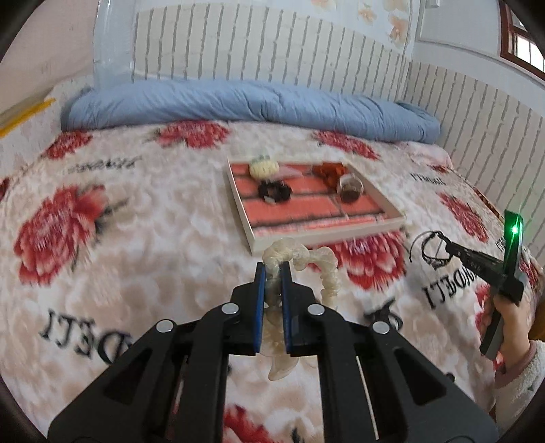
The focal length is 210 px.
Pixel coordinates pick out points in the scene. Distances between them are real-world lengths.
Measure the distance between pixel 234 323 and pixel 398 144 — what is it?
1189 mm

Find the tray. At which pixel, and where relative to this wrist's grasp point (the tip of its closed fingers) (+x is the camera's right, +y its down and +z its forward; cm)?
(327,235), offset (8.6, -0.6, 18.8)

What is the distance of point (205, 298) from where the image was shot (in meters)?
0.23

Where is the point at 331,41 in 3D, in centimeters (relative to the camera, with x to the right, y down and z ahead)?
(36.1, -107.2, 91.0)

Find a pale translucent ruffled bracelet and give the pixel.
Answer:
(300, 256)

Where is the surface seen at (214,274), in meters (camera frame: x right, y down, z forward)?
(-0.075, 0.074, 0.260)

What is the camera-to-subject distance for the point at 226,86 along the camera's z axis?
73.4 centimetres

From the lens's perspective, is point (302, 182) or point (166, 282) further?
point (302, 182)

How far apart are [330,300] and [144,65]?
1.36 metres

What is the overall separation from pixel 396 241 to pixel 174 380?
0.44m

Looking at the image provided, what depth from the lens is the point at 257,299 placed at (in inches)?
3.19

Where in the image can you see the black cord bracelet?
[427, 250]

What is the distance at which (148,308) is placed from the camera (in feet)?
0.66

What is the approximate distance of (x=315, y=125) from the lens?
835mm

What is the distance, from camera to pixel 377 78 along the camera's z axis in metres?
1.11

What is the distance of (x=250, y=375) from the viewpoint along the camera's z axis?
17.1cm

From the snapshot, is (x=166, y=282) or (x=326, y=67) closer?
(x=166, y=282)

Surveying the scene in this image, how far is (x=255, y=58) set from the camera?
939 mm

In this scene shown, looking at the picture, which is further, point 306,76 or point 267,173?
point 306,76

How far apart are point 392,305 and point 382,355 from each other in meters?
0.28
